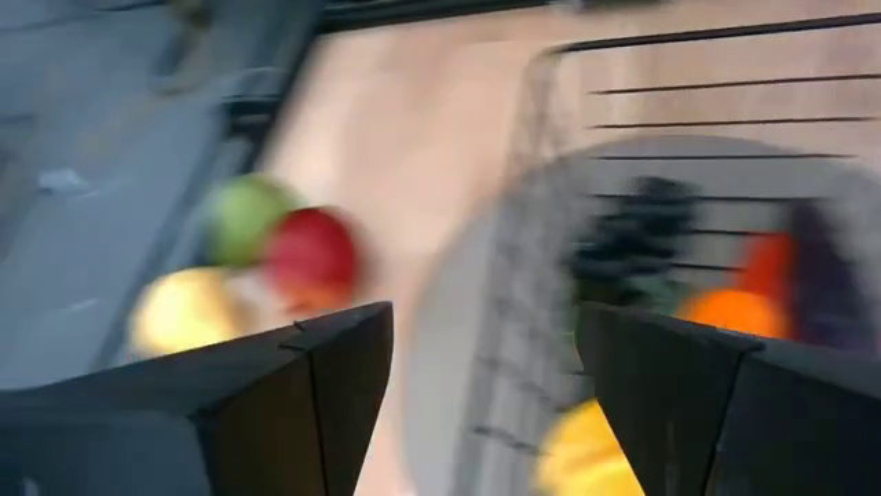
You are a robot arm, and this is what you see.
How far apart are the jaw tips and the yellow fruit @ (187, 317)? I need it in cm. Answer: roughly 34.4 centimeters
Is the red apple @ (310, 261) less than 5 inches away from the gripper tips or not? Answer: no
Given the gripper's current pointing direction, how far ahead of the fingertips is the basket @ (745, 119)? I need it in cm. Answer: roughly 32.4 centimeters
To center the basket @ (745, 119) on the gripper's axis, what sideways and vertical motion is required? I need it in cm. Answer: right by 26.2 centimeters / up by 3.3 centimeters
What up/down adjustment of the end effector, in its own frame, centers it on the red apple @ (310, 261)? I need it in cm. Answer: down by 7.1 centimeters
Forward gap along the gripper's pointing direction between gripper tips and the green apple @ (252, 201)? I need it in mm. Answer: roughly 307 millimeters
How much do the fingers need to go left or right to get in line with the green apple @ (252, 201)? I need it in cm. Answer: left by 19.0 centimeters
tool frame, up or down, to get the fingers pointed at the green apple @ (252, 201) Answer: down
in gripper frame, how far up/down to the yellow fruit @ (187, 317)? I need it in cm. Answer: down by 12.0 centimeters
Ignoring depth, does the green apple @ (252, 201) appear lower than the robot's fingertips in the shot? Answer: no
